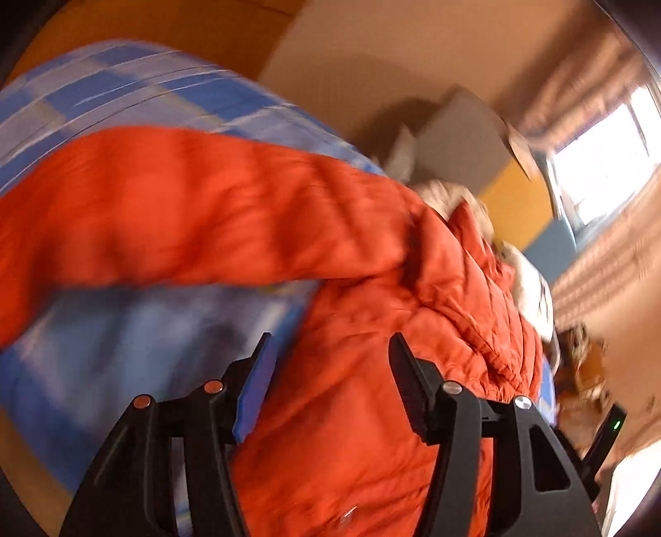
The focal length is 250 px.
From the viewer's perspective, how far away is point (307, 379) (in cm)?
13.3

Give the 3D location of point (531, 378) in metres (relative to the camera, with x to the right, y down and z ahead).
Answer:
(0.331, 0.166, 0.297)

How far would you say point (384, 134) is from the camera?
123.9cm

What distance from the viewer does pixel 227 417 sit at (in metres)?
0.063

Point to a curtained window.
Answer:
(599, 149)

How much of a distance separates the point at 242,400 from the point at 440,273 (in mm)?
214

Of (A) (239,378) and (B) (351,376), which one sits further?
(B) (351,376)

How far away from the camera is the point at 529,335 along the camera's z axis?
13.23 inches

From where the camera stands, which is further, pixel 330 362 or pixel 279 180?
pixel 279 180

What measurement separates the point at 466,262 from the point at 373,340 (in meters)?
0.162

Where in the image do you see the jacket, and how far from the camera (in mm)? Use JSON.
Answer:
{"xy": [372, 413], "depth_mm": 140}

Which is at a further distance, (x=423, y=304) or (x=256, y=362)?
(x=423, y=304)

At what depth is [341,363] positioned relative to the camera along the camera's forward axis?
0.149 meters

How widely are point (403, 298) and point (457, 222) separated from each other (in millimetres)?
239

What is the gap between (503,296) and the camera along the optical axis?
12.78 inches

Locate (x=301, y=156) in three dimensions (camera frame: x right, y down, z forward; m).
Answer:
(-0.028, -0.120, 0.233)

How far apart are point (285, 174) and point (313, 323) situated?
0.126m

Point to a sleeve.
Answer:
(186, 215)

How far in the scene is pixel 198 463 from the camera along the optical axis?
0.041m

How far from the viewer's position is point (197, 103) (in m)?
0.273
